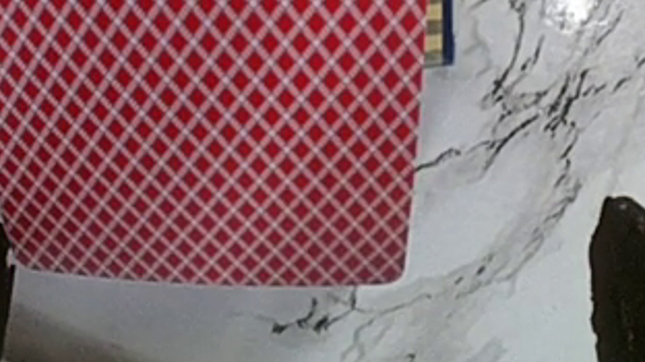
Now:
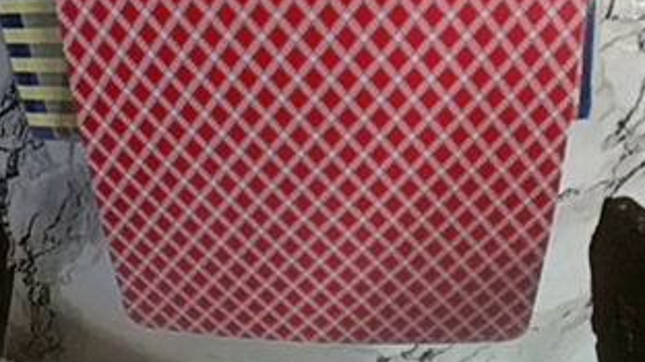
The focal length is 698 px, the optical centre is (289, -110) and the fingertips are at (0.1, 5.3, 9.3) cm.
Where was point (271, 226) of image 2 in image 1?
[159, 171]
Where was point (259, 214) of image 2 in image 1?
[146, 159]
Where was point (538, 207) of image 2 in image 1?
[411, 157]
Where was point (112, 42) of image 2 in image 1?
out of view
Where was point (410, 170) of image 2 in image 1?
[286, 114]
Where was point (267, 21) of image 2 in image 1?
out of view
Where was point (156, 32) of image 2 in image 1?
out of view
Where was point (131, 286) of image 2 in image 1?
[30, 238]
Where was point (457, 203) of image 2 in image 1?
[334, 149]
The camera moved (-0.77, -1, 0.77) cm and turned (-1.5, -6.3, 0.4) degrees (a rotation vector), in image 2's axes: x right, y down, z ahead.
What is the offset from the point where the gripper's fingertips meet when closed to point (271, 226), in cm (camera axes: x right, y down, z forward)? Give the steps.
In image 1: (159, 171)
Lens distortion: too large to triangulate
Depth ≈ 8.6 cm
Right of the camera ≈ -0.2 cm
Down from the camera ≈ 4.5 cm
Offset = (right, down, depth) − fingertips = (-0.2, 4.5, 8.6) − (0.1, 5.3, 9.3) = (-0.3, -0.8, -0.7) cm
Between the fingers? maybe
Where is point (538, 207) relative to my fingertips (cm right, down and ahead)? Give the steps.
In image 1: (411, 157)
Lens distortion: too large to triangulate
Depth ≈ 8.1 cm
Right of the camera ≈ 3.3 cm
Down from the camera ≈ 4.2 cm
Offset = (right, down, depth) − fingertips = (3.3, 4.2, 8.1) − (0.1, 5.3, 9.3) = (3.2, -1.1, -1.2) cm
Between the fingers? maybe
